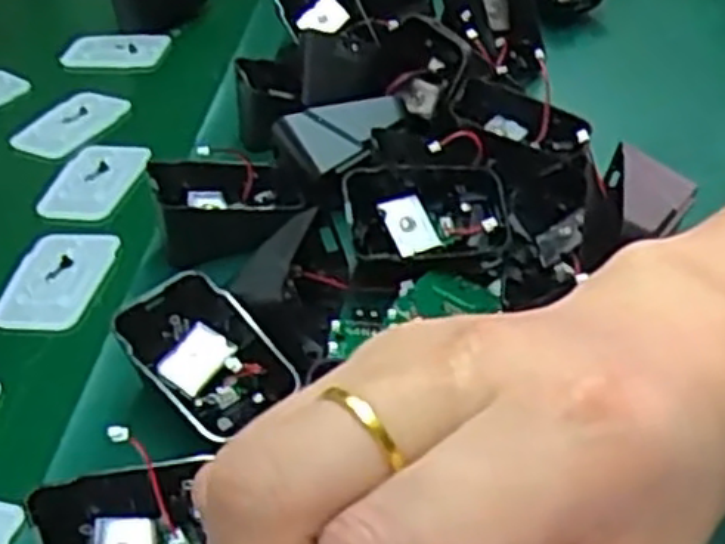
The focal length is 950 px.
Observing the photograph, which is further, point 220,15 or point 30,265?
point 220,15

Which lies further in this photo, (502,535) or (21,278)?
(21,278)

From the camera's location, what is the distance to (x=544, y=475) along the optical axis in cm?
13.8

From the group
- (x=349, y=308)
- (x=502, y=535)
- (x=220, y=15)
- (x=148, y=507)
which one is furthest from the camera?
(x=220, y=15)

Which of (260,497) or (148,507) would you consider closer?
(260,497)

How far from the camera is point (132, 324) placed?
35.6 centimetres

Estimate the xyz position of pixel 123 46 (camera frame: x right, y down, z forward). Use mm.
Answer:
(-162, -152, 643)

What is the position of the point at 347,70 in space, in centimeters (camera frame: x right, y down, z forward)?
(-0.8, -10.3, 48.7)

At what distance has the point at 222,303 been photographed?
0.371 m

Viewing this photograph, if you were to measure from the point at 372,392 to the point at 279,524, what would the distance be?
0.025m

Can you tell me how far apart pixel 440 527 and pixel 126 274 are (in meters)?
0.348

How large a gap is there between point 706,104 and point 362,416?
1.538 feet

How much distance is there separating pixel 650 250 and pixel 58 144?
412 millimetres

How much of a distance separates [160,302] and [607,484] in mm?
253

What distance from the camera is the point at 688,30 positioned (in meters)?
0.617

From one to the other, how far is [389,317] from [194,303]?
78 mm

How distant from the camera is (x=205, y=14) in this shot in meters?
0.688

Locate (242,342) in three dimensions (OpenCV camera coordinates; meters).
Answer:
(-0.046, 0.027, 0.369)

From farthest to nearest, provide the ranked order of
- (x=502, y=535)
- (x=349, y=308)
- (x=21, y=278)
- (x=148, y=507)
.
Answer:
(x=21, y=278)
(x=349, y=308)
(x=148, y=507)
(x=502, y=535)

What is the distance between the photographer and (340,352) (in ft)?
1.275

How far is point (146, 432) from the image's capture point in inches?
14.82

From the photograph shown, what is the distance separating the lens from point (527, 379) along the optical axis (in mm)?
148

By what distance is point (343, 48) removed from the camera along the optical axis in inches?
18.82
